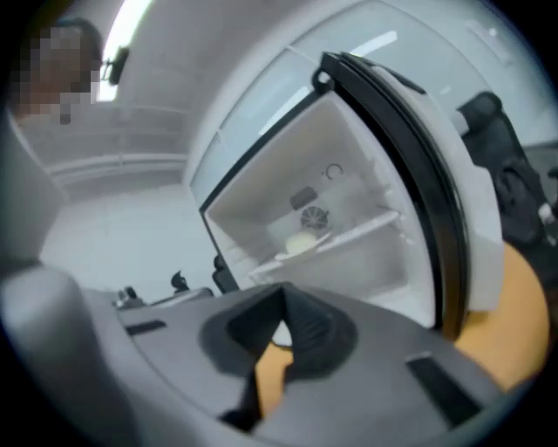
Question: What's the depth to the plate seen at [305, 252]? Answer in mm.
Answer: 226 mm

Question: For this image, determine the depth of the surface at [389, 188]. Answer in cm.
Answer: 14.1 cm

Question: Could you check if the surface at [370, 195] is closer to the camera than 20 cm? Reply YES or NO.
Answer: NO

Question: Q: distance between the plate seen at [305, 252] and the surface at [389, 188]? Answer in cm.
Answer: 16.4 cm

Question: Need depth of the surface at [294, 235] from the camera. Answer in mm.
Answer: 429 mm

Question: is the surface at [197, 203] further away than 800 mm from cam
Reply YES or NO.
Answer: YES

